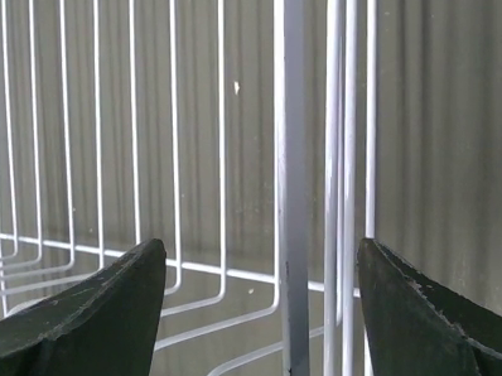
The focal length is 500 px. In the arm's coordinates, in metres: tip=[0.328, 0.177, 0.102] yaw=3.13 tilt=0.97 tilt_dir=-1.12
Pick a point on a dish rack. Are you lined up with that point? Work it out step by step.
Dish rack: pixel (112, 109)
Spot straight below the gripper: (367, 221)
Error right in the picture ≈ -0.166 m
Error up in the picture ≈ 0.057 m
Picture right, in the arm's axes = (cos(yaw), sin(yaw)) = (cos(3.13), sin(3.13)) = (-1.000, 0.012)
Picture up, in the arm's axes = (-sin(yaw), cos(yaw)) = (-0.012, -1.000)
Move = error right · picture right + error up · picture up = -0.166 · (-1.000, 0.012) + 0.057 · (-0.012, -1.000) = (0.165, -0.059) m
New position = tip + move = (0.328, 0.177) + (0.165, -0.059) = (0.493, 0.118) m
Distance to move = √(0.165² + (-0.059)²) = 0.175 m
Lined up (within 0.02 m)? 0.175 ≥ 0.02, so no
